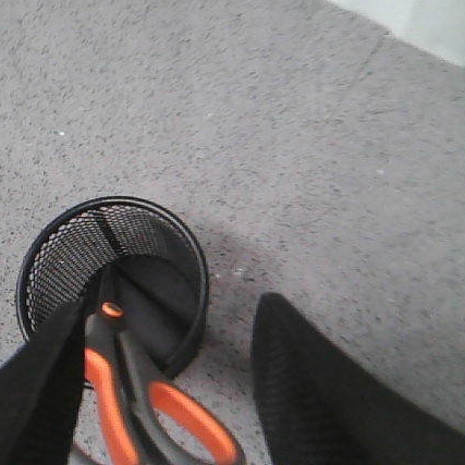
Query: how far is the hand from the scissors at x=130, y=386 at the finger tips
[A] 4.3 centimetres [B] 7.9 centimetres [C] 2.4 centimetres
Result: [B]
